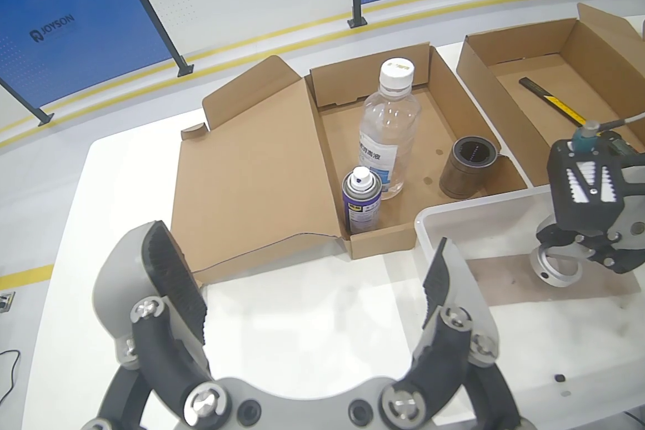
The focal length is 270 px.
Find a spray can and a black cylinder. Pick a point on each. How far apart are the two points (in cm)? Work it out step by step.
Spray can: pixel (360, 185), depth ≈ 28.2 cm
Black cylinder: pixel (474, 155), depth ≈ 33.2 cm
Difference in the image plane ≈ 16.3 cm
Depth difference = 33.2 - 28.2 = 5.0 cm
Straight-line distance = √(difference in the image plane² + depth difference²) = √(16.3² + 5.0²) = 17.0 cm
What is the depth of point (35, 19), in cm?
176.9
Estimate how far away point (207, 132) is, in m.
0.512
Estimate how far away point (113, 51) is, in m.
2.094
